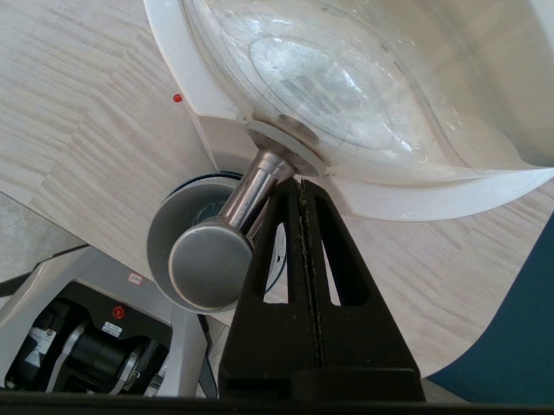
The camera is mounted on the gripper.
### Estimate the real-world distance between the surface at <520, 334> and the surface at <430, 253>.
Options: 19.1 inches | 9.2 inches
19.1 inches

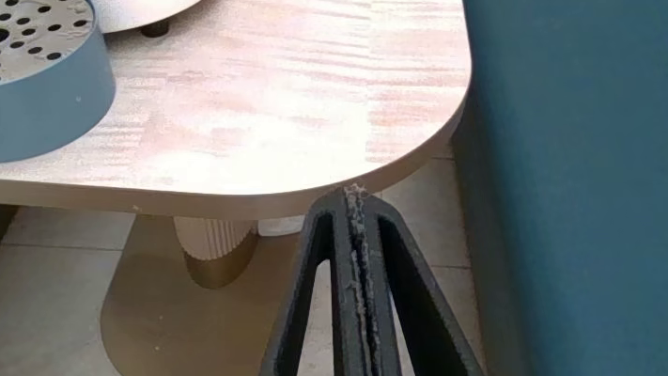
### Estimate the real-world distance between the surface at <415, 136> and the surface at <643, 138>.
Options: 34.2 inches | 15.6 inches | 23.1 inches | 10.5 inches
23.1 inches

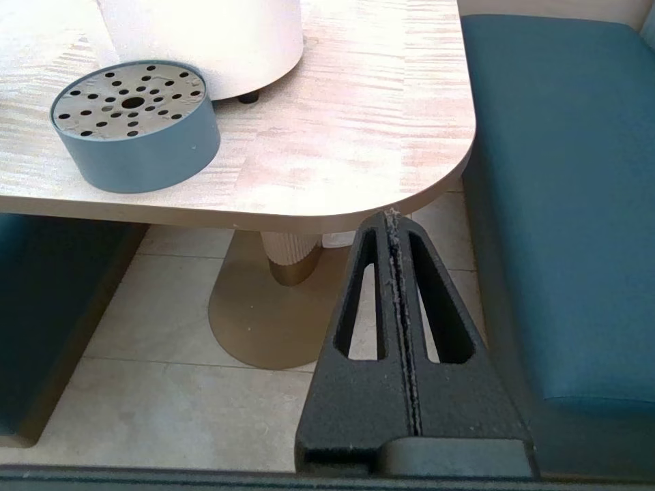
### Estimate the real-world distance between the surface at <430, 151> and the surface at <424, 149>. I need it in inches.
0.2 inches.

